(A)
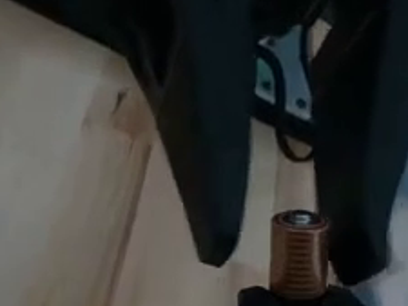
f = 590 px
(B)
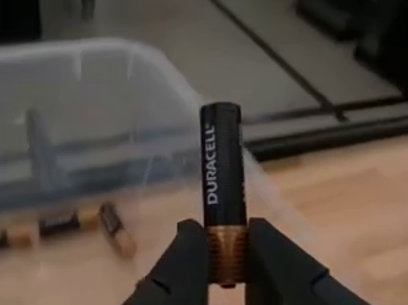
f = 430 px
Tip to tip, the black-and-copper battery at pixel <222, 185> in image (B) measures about forty-three millimetres.
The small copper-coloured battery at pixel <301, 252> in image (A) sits ninety-nine millimetres from the camera.
